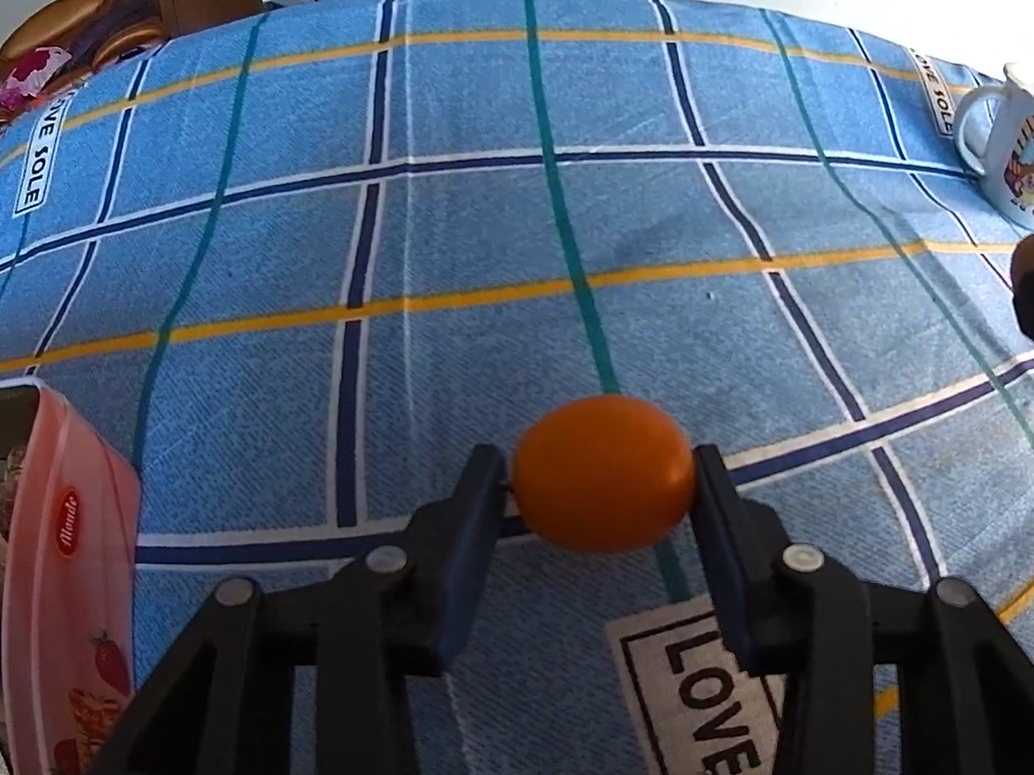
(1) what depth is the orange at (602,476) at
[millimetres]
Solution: About 101 millimetres.
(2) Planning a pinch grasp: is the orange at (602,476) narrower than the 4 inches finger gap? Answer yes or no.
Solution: Yes.
